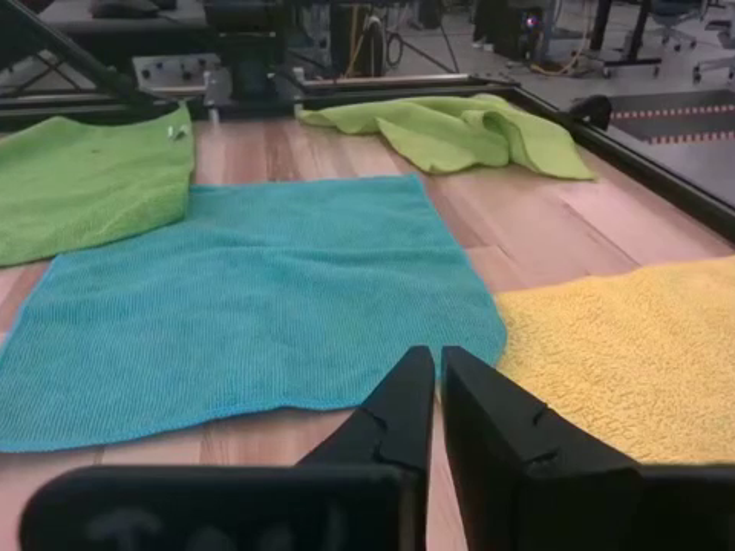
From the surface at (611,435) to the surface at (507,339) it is 0.080 metres.
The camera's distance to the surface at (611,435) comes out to 0.236 metres.
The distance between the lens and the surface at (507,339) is 0.295 metres.
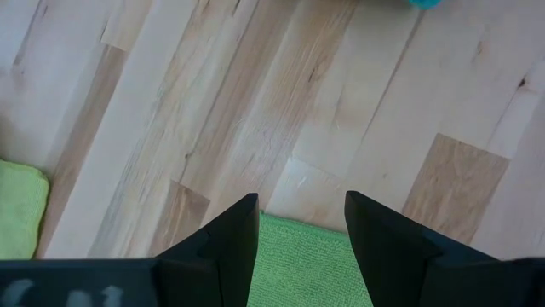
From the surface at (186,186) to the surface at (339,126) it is 0.133 metres.
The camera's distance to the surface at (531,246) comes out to 0.171 metres.
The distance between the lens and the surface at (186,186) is 0.229 metres.
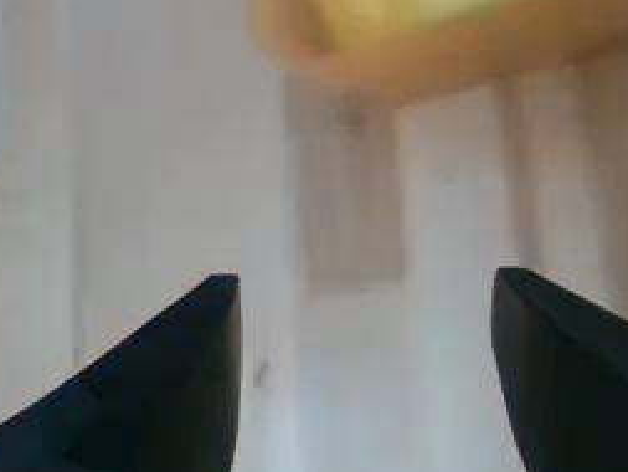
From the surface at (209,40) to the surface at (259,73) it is 0.028 metres.
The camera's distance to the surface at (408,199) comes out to 0.275 metres.
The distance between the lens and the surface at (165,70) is 0.319 metres.
